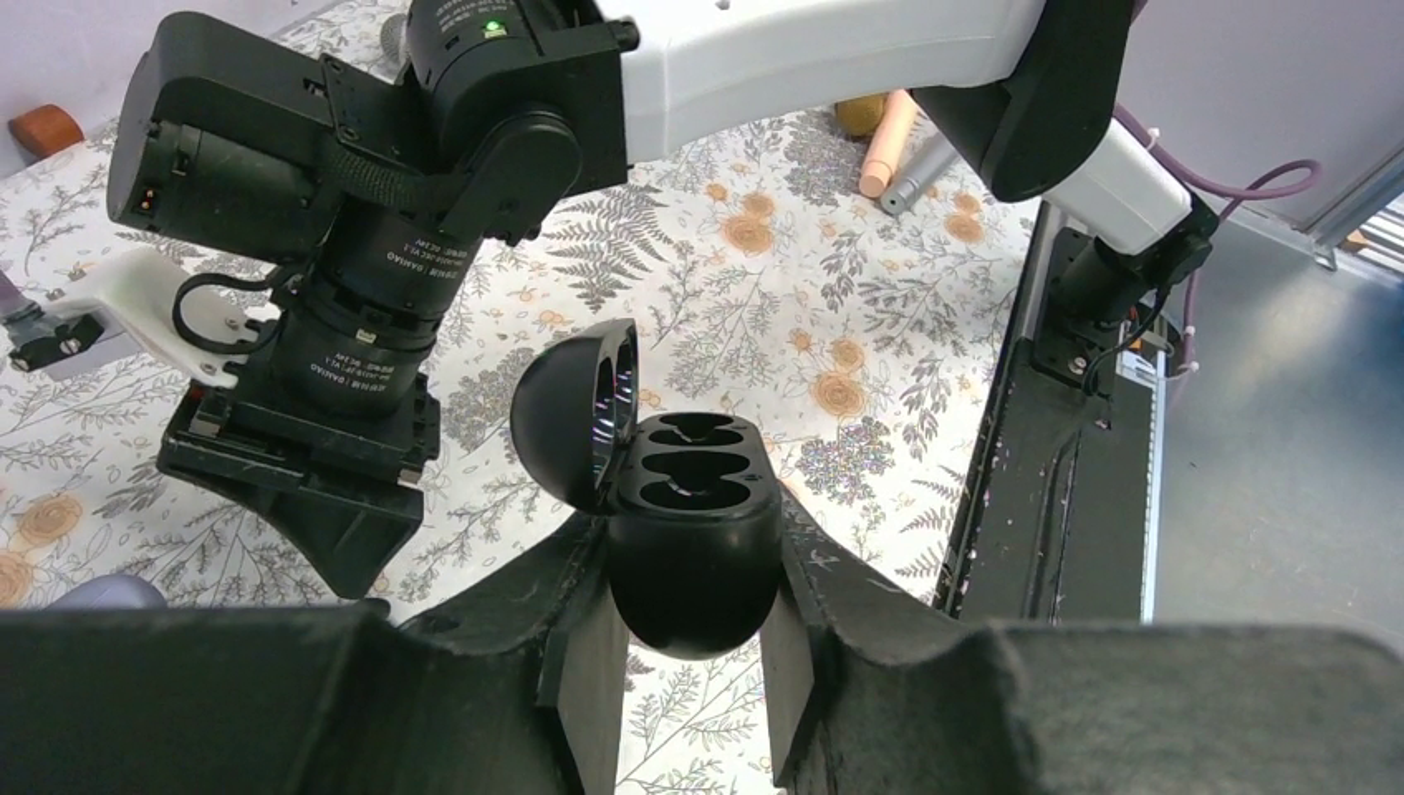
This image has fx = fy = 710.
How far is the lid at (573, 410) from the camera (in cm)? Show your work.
Physical size ≈ 2.8 cm
Edge pixels: (573, 337), (573, 507)
Size in the image = 507 − 337 = 170 px
Depth = focal length × physical size / size in the image = 710 × 2.8 / 170 = 11.7 cm
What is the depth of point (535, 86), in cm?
22.9
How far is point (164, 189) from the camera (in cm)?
21.5
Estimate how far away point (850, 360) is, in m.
0.556
